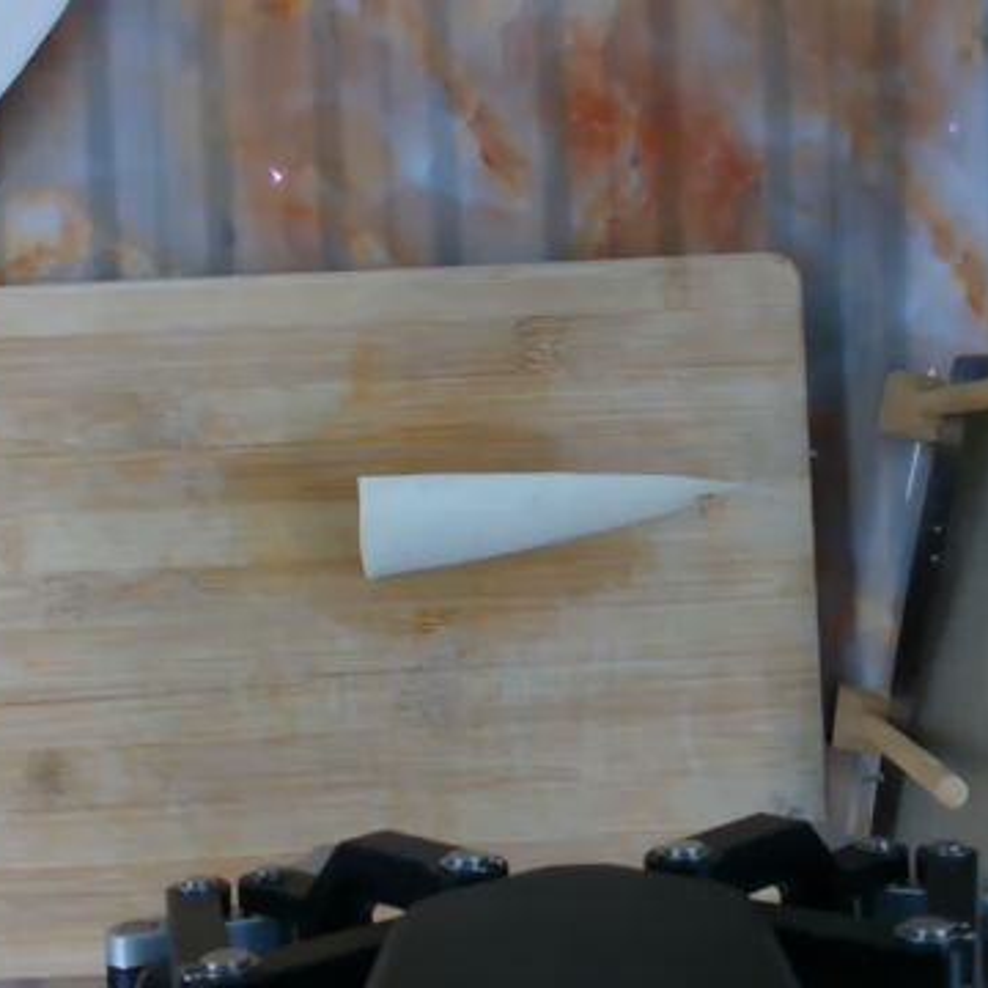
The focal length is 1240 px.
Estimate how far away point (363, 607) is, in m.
0.428
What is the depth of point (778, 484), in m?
0.431
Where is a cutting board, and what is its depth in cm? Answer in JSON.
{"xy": [157, 703], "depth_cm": 42.6}
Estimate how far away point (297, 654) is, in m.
0.427
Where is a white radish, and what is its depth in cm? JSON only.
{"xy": [445, 520], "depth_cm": 40.5}
